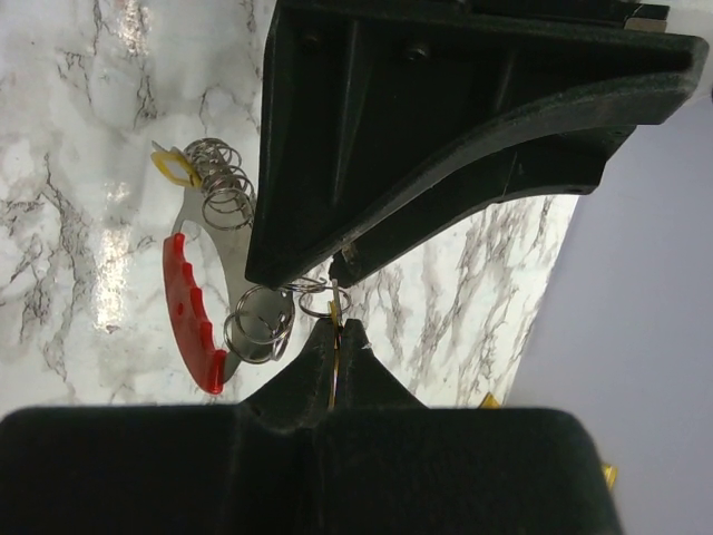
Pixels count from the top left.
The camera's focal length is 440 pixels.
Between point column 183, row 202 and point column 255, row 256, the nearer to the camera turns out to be point column 255, row 256.
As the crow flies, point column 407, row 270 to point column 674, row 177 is 39 centimetres.
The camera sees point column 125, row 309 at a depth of 32 centimetres.
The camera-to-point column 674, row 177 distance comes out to 56 centimetres.
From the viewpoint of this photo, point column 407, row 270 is 48 centimetres away.
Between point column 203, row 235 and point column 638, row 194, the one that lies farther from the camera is point column 638, row 194.
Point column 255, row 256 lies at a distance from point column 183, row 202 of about 21 centimetres.
